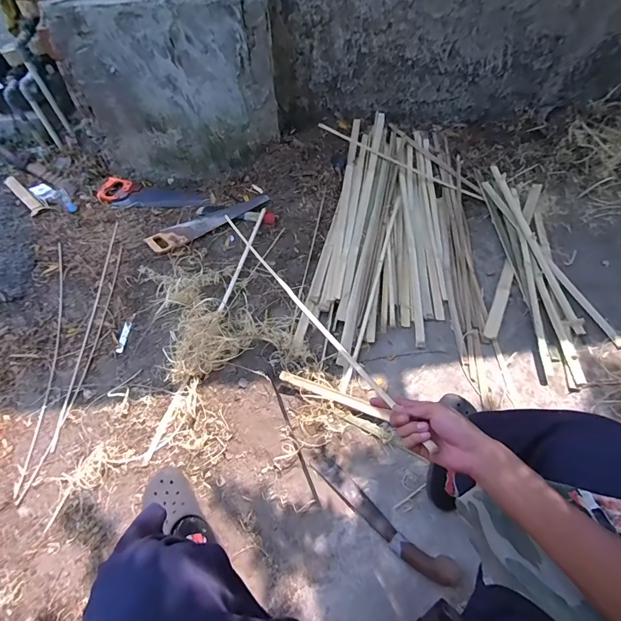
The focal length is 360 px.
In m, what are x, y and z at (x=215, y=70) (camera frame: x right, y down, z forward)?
(-0.349, -0.877, 1.333)

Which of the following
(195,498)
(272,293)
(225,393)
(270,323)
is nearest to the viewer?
(195,498)

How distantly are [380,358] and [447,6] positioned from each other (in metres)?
1.502

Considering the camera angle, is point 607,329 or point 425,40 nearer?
point 607,329

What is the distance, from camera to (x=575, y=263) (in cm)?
143.4

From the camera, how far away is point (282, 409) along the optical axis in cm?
107.3

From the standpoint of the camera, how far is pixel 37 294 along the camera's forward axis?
129.5cm

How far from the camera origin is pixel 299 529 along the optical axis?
2.995 feet

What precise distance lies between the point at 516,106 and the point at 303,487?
6.877 feet

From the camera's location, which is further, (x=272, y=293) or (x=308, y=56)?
(x=308, y=56)

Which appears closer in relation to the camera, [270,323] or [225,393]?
[225,393]

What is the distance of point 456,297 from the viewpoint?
1.317m

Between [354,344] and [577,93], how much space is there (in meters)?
1.895

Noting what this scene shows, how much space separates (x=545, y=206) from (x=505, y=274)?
0.528 meters

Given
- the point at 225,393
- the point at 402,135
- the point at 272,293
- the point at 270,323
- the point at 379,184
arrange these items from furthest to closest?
the point at 402,135 > the point at 379,184 > the point at 272,293 > the point at 270,323 > the point at 225,393

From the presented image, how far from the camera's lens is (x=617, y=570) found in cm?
40.0

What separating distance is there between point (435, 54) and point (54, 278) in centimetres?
186.8

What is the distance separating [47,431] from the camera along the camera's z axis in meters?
1.041

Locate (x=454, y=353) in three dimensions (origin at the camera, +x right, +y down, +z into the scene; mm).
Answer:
(468, 139, 1183)

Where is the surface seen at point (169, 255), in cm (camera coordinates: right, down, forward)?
(-55.0, -21.3, 141.5)

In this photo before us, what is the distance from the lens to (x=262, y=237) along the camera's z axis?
1.463 meters

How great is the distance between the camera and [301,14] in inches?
57.65

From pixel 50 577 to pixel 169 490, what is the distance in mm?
328
